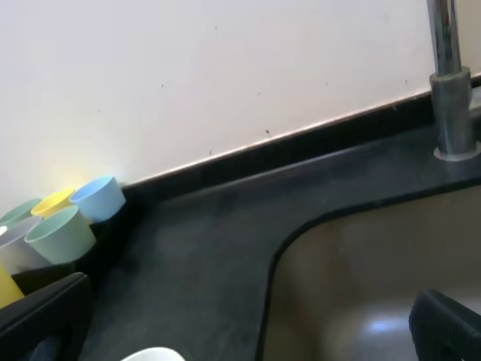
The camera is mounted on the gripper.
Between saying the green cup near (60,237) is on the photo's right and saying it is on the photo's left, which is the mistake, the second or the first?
the first
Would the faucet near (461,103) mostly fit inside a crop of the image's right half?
yes
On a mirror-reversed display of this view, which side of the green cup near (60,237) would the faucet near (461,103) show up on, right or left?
left
